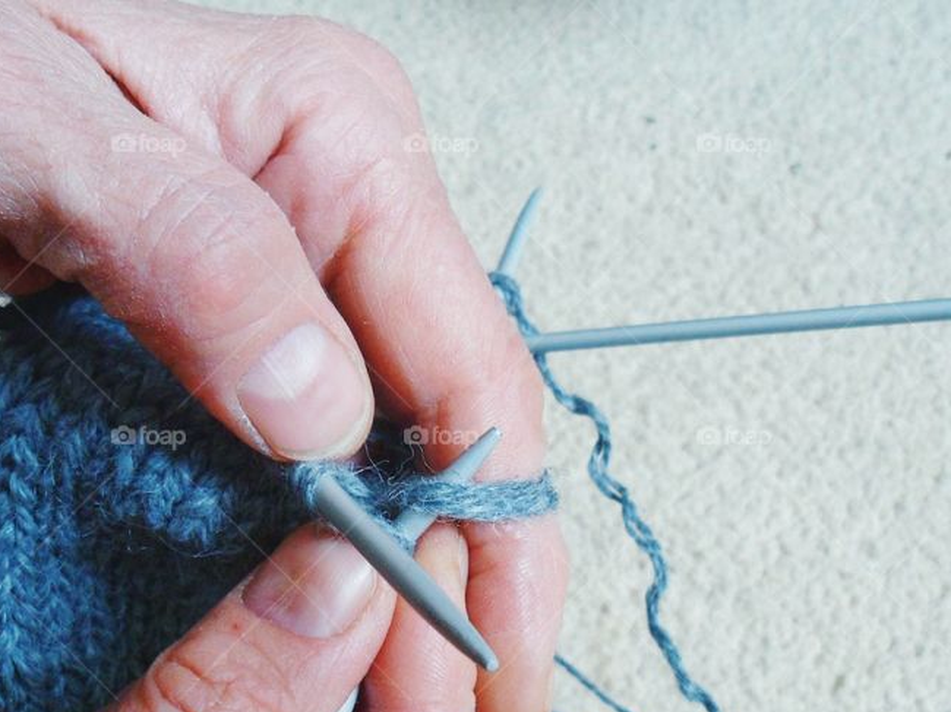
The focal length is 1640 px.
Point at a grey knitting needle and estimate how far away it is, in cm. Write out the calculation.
Location: (400, 569)
Edges: (315, 484), (496, 668)
Size in the image = √((496 − 315)² + (668 − 484)²) = 258 px
Real size ≈ 3.0 cm
Depth = focal length × real size ÷ size in the image = 1640 × 3.0 ÷ 258 = 19.1 cm
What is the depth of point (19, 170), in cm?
20.3
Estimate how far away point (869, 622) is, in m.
0.276
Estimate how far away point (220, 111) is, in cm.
23.6
